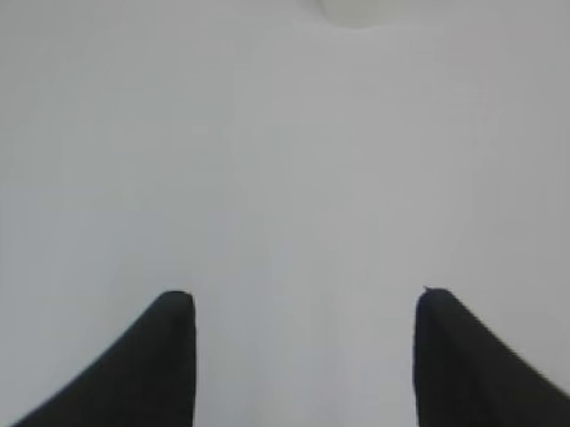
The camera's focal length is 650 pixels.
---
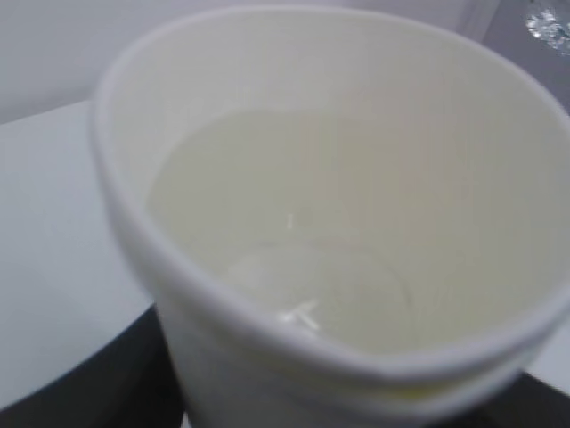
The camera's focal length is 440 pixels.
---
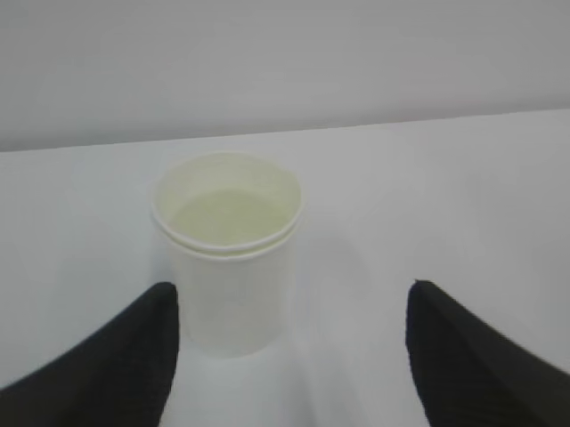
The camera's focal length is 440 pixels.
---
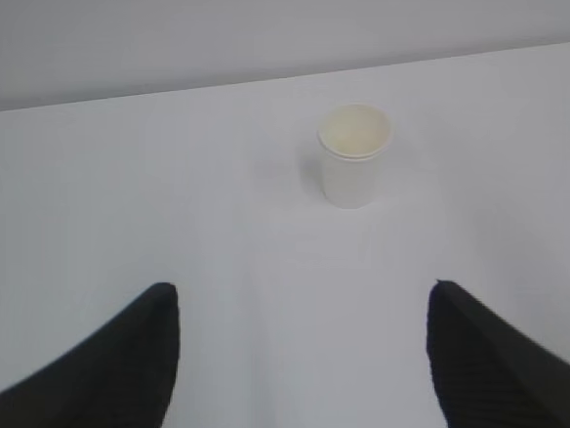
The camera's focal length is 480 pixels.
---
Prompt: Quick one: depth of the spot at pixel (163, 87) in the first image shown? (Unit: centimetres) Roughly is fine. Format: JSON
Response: {"estimate_cm": 48}

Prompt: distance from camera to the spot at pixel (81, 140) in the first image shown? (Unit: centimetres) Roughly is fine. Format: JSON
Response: {"estimate_cm": 45}

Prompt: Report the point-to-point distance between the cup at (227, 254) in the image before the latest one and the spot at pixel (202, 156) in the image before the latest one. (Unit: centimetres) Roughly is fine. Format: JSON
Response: {"estimate_cm": 7}

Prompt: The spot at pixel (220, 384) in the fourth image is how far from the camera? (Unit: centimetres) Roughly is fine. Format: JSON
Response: {"estimate_cm": 38}

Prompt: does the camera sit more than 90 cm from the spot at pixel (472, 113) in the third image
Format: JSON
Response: {"estimate": false}

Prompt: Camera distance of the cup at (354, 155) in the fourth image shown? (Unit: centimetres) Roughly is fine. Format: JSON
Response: {"estimate_cm": 42}

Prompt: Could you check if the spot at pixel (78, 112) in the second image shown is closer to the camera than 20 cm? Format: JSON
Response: {"estimate": false}

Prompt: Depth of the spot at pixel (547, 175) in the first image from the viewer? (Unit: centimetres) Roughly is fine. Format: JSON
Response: {"estimate_cm": 43}

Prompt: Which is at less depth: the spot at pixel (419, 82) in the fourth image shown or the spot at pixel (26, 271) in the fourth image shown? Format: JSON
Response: {"estimate": "spot at pixel (26, 271) in the fourth image shown"}

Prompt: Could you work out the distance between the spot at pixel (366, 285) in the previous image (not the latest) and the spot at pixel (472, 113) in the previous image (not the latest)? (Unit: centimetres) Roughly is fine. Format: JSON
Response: {"estimate_cm": 31}

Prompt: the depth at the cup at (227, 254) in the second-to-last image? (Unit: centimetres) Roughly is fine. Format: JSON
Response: {"estimate_cm": 17}

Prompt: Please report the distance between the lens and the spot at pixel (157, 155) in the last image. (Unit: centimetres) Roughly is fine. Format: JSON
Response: {"estimate_cm": 55}

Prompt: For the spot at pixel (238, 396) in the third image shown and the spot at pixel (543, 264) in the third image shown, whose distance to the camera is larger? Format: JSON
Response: {"estimate": "spot at pixel (543, 264) in the third image shown"}

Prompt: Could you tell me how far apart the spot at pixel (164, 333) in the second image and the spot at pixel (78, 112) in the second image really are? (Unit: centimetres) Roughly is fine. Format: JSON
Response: {"estimate_cm": 34}

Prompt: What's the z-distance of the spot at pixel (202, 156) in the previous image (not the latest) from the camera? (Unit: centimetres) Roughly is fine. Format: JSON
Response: {"estimate_cm": 23}

